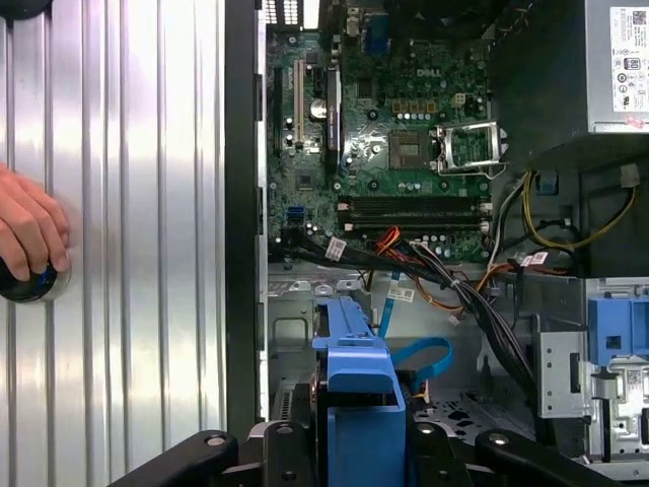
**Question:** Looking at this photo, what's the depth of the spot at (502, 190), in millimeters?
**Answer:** 441 millimeters

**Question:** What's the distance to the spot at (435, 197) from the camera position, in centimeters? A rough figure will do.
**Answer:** 42 centimeters

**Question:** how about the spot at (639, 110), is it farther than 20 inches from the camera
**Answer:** No

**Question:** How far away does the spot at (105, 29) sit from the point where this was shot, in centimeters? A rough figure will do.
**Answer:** 43 centimeters

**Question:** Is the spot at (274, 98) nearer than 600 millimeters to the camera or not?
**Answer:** Yes

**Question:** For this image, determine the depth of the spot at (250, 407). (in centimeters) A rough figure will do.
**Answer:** 26 centimeters

